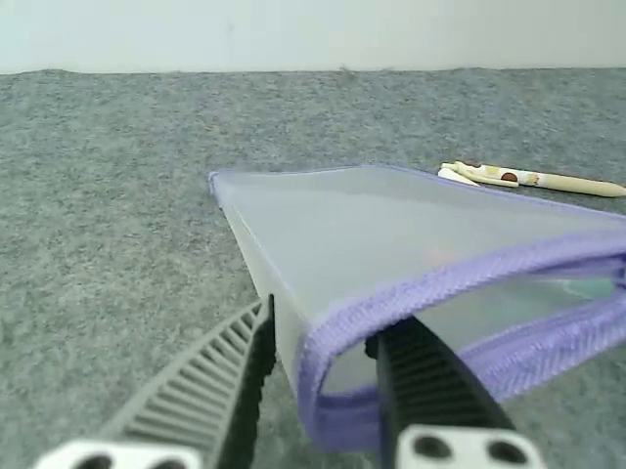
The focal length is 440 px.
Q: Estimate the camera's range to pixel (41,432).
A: around 188 millimetres
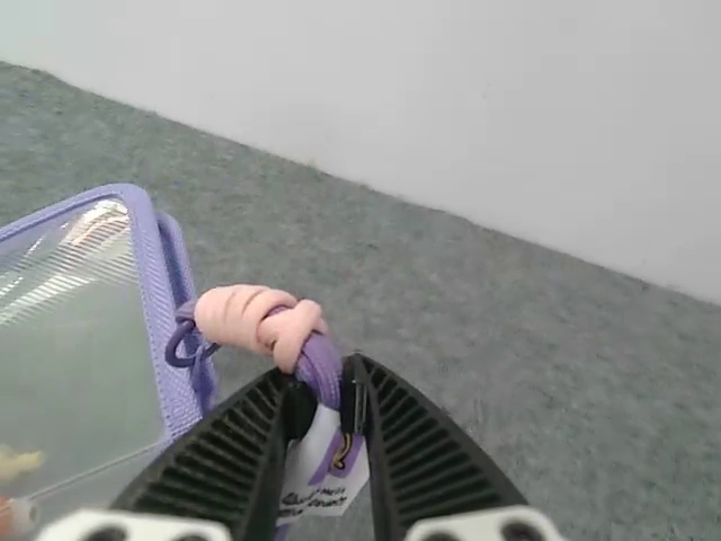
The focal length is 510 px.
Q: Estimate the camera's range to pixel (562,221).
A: around 508 millimetres
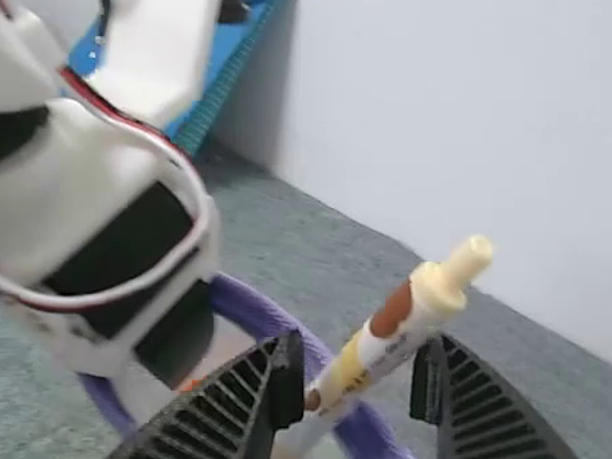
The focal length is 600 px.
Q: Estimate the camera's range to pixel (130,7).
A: around 155 millimetres
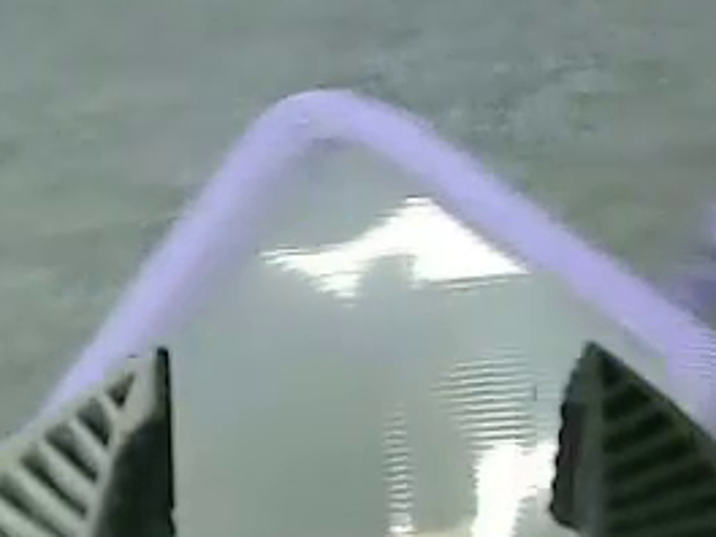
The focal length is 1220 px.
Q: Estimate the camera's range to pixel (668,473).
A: around 112 millimetres
